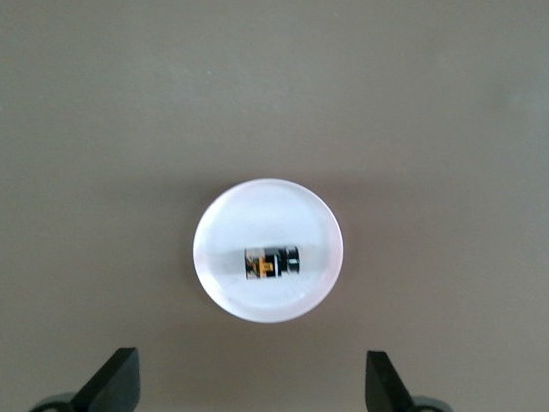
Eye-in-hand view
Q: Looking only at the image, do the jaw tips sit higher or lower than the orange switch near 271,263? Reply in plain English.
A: The jaw tips are lower in the image.
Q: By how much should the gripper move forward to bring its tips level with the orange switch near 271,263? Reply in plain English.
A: Moving straight along its axis, the tool tip reaches the level of the orange switch near 271,263 after 11.8 in.
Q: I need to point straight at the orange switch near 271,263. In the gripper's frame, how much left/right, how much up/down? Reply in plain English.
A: The sideways and vertical offset from the gripper's axis to the orange switch near 271,263 is 0.1 in to the right and 1.1 in down.
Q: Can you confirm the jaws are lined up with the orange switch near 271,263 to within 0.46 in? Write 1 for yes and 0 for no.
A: 0
